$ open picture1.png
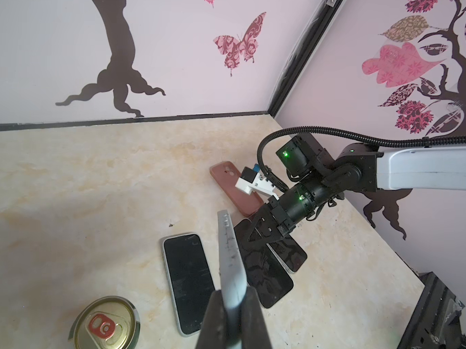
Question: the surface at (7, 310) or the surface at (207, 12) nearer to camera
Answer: The surface at (7, 310)

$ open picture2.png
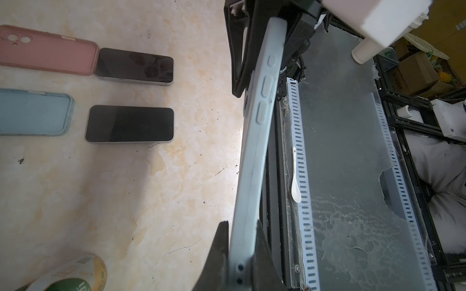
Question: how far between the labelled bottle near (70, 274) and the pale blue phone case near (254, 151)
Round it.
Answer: 26 centimeters

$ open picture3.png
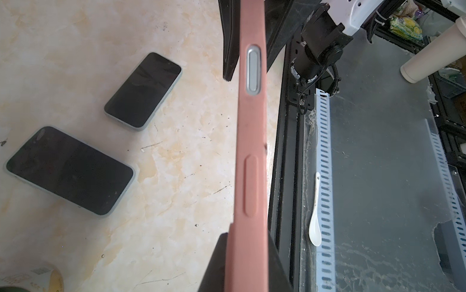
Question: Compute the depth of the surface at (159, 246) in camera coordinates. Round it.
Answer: 31 centimeters

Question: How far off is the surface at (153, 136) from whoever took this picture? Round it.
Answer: 35 centimeters

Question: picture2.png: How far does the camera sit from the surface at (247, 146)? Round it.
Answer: 7 centimeters

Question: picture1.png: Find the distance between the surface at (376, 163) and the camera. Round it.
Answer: 34 centimeters

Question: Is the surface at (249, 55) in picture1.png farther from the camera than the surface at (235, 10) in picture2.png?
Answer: Yes

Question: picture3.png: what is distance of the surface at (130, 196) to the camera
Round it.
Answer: 32 centimeters

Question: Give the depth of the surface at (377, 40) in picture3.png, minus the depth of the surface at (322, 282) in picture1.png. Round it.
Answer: 13 centimeters

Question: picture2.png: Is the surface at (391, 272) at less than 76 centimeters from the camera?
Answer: Yes

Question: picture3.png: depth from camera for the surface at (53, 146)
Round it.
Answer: 30 centimeters

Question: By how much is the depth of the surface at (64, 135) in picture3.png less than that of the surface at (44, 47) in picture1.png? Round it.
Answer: 11 centimeters

